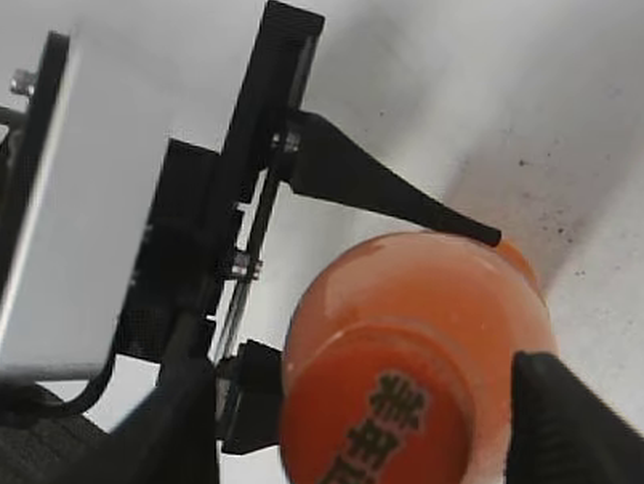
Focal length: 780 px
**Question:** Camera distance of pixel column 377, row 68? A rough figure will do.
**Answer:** Roughly 0.36 metres.

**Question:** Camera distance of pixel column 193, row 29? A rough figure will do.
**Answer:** Roughly 0.38 metres.

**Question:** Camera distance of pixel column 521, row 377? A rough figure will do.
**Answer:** Roughly 0.11 metres.

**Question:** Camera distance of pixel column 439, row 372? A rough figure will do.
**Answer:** Roughly 0.12 metres.

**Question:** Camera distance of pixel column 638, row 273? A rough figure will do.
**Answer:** Roughly 0.33 metres.

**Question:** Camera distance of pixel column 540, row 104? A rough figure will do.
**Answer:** Roughly 0.34 metres.

